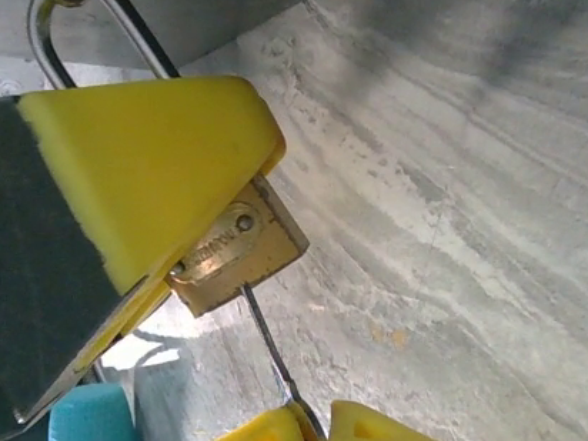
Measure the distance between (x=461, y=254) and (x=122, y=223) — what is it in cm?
5.8

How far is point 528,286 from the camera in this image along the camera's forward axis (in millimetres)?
87

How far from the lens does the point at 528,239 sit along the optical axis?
3.40 inches

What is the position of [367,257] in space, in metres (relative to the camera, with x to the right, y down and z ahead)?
(0.016, 0.008, 0.122)

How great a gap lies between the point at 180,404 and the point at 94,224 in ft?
0.575

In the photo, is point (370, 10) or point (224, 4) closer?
point (370, 10)

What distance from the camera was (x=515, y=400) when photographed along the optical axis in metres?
0.090

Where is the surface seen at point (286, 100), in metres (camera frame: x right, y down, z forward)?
(-0.002, -0.032, 0.151)

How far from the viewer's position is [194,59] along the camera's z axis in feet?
0.657

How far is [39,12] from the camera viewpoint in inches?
4.29

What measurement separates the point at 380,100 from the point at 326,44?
2.6 centimetres

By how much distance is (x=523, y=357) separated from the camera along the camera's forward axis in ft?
0.289

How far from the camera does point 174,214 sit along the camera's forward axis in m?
0.090

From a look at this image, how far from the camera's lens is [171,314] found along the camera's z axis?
244 mm

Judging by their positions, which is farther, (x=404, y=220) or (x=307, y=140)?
(x=307, y=140)

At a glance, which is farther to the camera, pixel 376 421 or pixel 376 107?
pixel 376 107

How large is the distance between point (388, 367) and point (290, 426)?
1.59 inches

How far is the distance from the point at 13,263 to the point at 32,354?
0.56 inches

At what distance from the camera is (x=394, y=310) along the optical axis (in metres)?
0.115

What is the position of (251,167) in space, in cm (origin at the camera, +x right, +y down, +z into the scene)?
(-0.8, -0.9, 10.1)

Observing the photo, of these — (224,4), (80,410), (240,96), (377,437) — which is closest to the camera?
(377,437)

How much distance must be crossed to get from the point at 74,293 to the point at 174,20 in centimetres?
9.4

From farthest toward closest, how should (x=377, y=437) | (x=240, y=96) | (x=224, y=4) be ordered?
(x=224, y=4)
(x=240, y=96)
(x=377, y=437)
